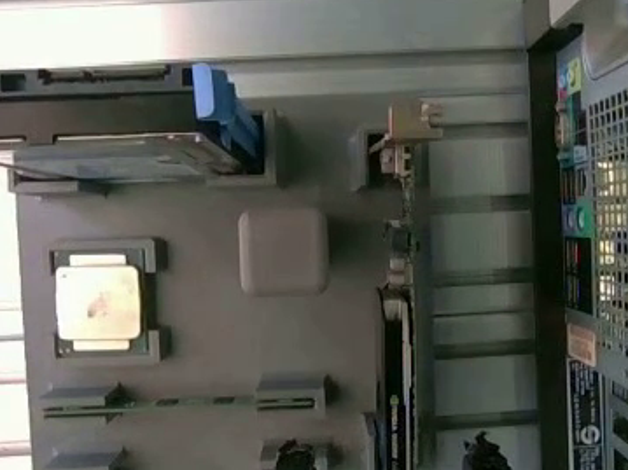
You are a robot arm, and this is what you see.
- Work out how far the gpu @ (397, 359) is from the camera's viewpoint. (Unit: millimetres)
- Maybe 292 mm.
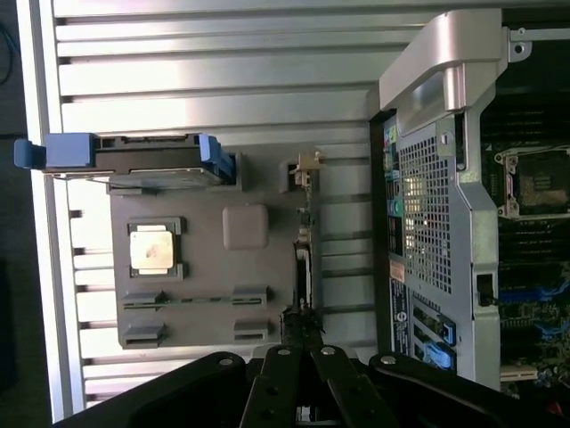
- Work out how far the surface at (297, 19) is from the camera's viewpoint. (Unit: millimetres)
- Maybe 368 mm.
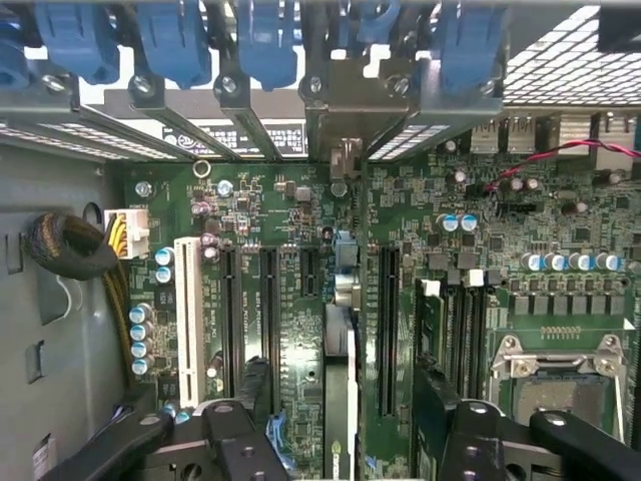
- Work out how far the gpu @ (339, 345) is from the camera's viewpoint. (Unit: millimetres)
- Maybe 137 mm.
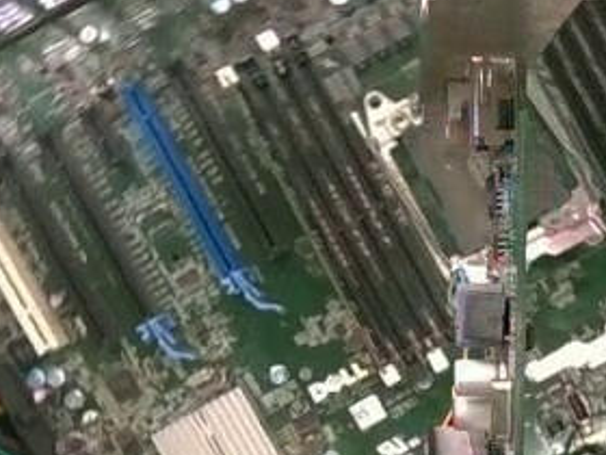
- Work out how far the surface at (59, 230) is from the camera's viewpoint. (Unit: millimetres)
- Maybe 384 mm.
